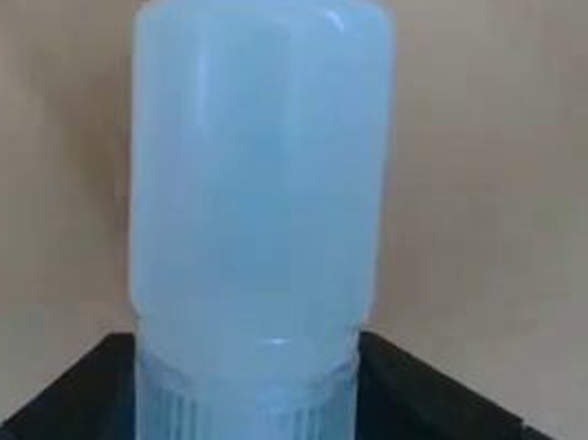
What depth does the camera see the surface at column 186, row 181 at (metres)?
0.091m

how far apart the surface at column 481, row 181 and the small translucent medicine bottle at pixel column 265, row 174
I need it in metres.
0.045m

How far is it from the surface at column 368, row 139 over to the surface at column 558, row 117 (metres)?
0.039m

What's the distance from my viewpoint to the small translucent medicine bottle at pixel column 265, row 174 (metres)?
0.090m

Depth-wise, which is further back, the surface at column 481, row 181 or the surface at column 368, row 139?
the surface at column 481, row 181

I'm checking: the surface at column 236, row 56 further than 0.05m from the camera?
yes

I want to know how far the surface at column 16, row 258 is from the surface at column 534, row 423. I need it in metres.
0.093m

